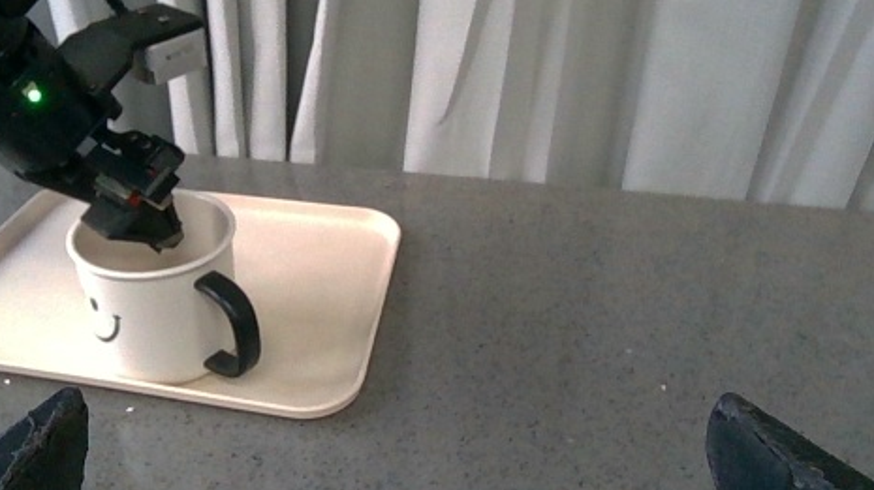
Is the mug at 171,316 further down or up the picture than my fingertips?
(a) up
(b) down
a

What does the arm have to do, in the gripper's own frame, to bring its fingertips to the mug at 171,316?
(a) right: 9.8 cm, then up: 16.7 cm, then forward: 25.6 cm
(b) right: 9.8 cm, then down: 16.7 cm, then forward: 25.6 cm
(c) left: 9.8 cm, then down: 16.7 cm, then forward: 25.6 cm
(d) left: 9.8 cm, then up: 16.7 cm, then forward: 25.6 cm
c

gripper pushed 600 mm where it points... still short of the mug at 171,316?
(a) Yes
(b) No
b

